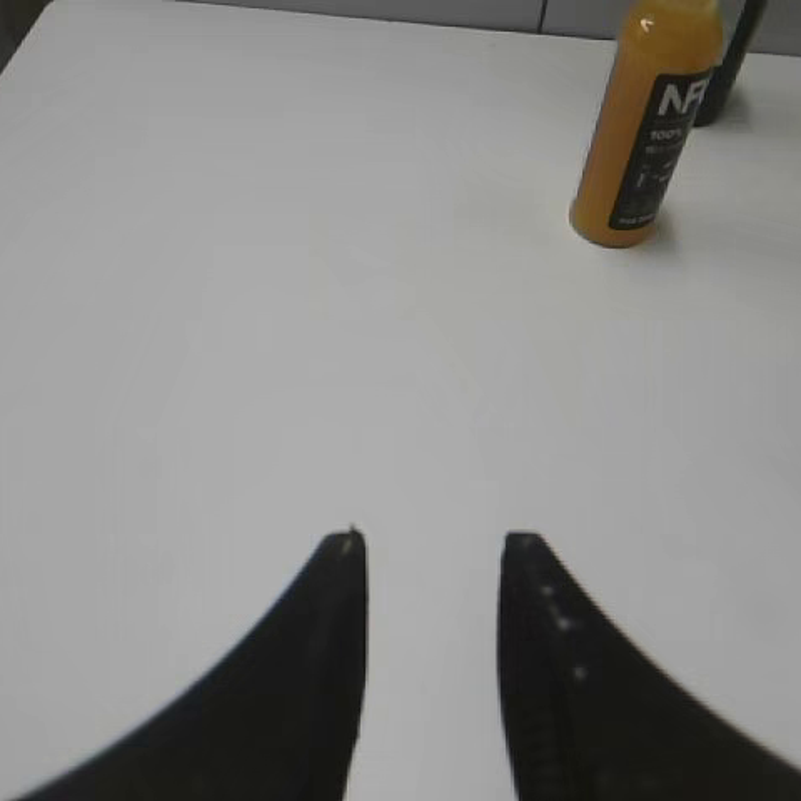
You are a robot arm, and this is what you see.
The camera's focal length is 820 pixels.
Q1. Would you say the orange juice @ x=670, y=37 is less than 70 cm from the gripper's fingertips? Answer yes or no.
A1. yes

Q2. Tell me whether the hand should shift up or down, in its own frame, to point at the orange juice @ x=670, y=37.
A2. up

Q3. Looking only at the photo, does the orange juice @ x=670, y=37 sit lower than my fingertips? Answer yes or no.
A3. no

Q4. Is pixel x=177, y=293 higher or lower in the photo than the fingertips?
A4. higher

